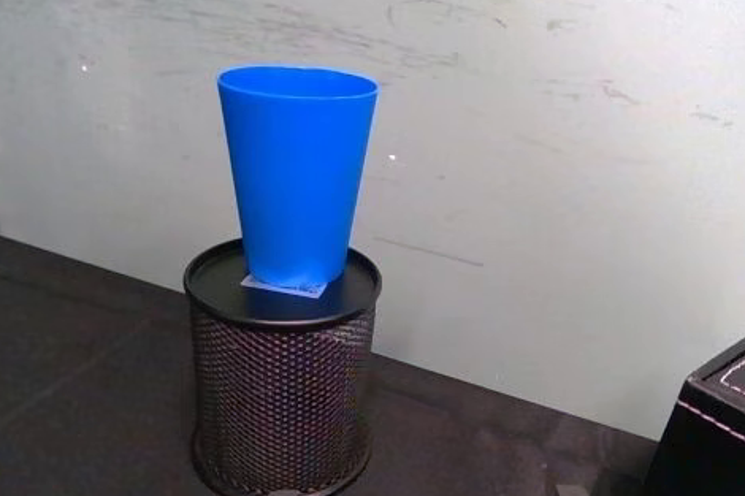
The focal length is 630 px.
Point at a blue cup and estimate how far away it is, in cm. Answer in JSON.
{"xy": [297, 183], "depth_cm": 23.6}
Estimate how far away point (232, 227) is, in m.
0.744
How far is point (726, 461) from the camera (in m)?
0.224
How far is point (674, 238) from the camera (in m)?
0.536
